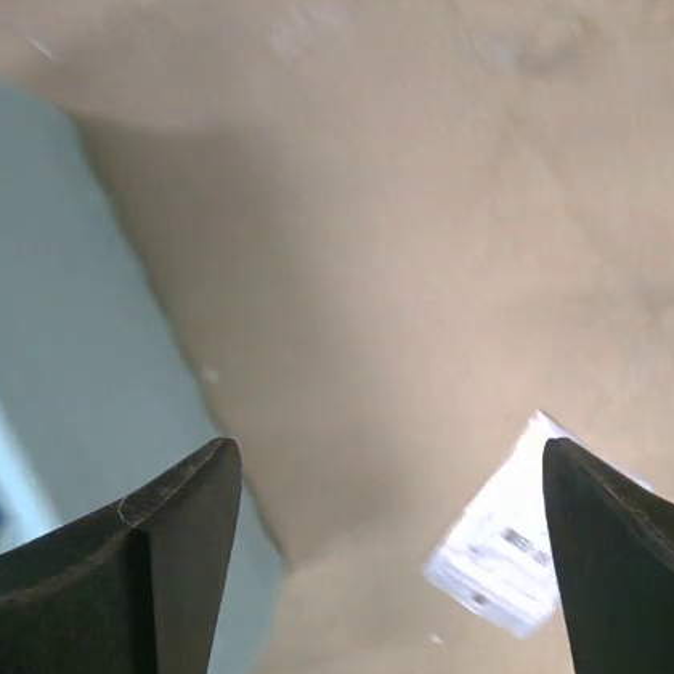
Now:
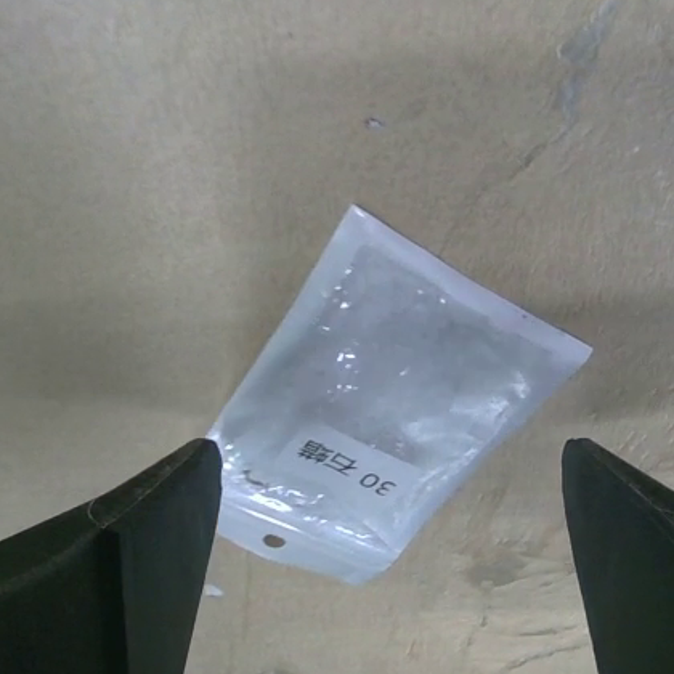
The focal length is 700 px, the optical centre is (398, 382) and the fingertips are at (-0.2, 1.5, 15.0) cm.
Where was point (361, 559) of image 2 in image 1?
[528, 614]
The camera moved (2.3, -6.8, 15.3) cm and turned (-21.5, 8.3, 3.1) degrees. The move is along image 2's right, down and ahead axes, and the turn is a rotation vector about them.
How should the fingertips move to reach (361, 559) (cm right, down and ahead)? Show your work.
In image 1: (528, 614)
Lens distortion: small
Corrected for the turn = (528, 614) rotated by (21.5, -8.3, -3.1) degrees = (425, 337)
Disparity in y = 337 − 559 = -222 px
Pixels from centre = 337 − 382 = -45 px
Depth = (focal length × move down − pixels from centre × move ahead) ÷ disparity = (700 × (-6.8) − (-45) × 15.3) ÷ (-222) = (-4760 − (-688.5)) ÷ (-222) = -4071.5 ÷ (-222) = 18.3 cm
Right of the camera = (x − centre x) × depth ÷ focal length = (361 − 398) × 18.3 ÷ 700 = -1.0 cm
Down from the camera = (y − centre y) × depth ÷ focal length = (559 − 382) × 18.3 ÷ 700 = 4.6 cm
From the fingertips = (right, down, depth) − fingertips = (-1.0, 4.6, 18.3) − (-0.2, 1.5, 15.0) = (-0.8, 3.1, 3.3) cm
Would the fingertips close on that exact spot? no
